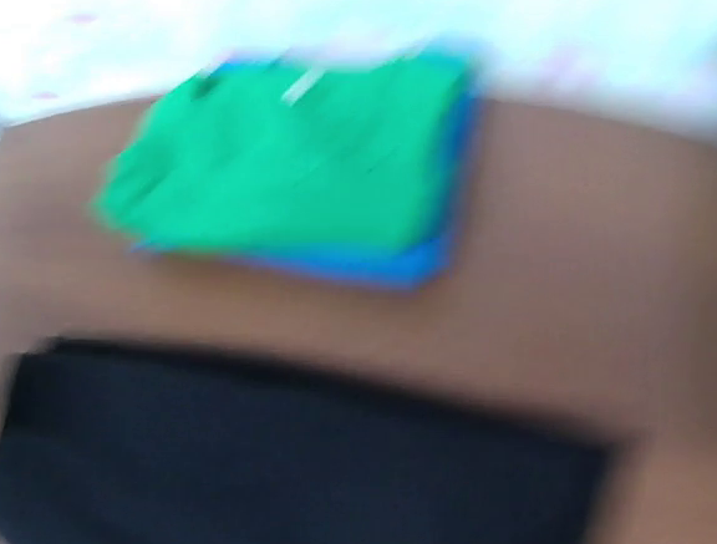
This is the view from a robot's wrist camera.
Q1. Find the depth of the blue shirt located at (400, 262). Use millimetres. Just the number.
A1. 309

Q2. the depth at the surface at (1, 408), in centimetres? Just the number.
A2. 35

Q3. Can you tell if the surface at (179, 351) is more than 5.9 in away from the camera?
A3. yes

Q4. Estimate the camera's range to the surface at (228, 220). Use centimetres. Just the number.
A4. 34

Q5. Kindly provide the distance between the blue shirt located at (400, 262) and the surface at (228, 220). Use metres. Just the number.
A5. 0.12

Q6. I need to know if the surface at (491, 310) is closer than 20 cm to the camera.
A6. no

